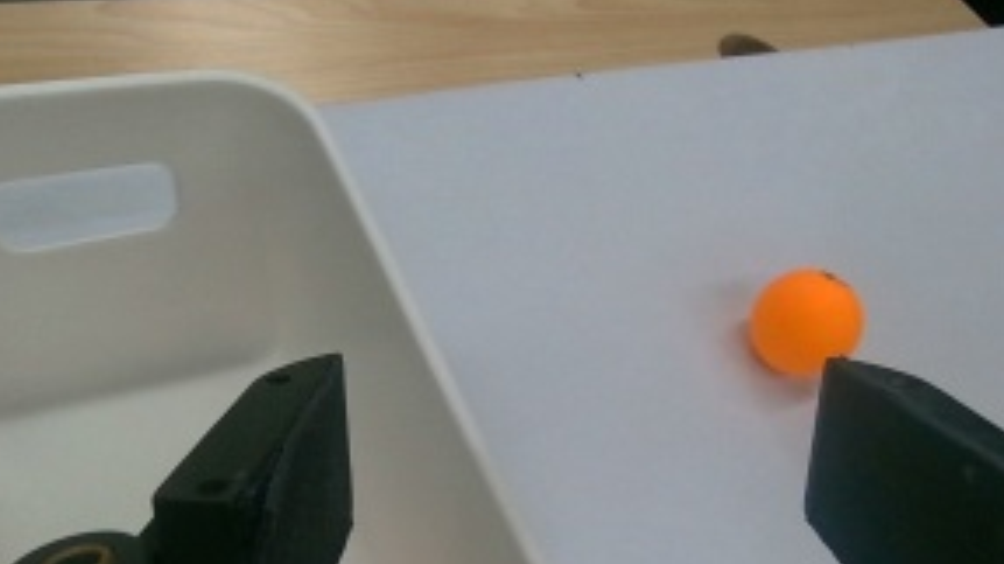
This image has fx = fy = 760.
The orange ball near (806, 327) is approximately 4 cm in width.
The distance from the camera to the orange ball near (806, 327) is 27 cm.
